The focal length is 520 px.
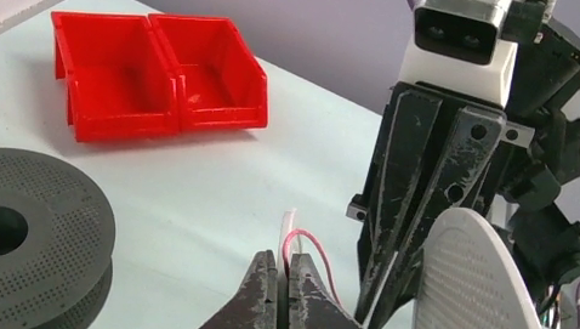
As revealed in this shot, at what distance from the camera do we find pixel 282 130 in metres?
0.749

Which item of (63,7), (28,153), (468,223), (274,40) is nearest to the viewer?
(468,223)

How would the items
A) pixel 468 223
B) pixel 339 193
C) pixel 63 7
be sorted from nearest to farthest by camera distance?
pixel 468 223 < pixel 339 193 < pixel 63 7

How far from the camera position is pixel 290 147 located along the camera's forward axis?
2.390ft

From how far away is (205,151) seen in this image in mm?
675

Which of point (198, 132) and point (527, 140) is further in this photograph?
point (198, 132)

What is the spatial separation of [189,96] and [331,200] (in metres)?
0.248

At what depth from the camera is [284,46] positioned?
0.907m

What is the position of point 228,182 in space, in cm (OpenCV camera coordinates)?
(-7.6, 2.3, 64.6)

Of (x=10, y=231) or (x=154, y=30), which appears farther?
(x=154, y=30)

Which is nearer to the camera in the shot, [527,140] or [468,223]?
[468,223]

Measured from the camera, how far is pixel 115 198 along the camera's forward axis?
0.579 meters

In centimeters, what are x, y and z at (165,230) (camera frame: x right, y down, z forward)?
(-13.6, 7.2, 56.8)

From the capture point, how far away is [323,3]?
83.9 cm

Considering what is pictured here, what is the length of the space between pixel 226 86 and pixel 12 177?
13.92 inches

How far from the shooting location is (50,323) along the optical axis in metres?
0.398

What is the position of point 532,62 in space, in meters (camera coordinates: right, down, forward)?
(0.148, -0.062, 0.322)

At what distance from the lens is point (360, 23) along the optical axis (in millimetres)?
836

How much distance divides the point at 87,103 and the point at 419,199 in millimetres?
521

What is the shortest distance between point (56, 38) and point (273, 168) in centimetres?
30.5

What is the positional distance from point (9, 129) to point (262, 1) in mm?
449

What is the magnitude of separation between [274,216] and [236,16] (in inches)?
16.78

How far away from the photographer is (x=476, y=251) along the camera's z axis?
0.173 metres
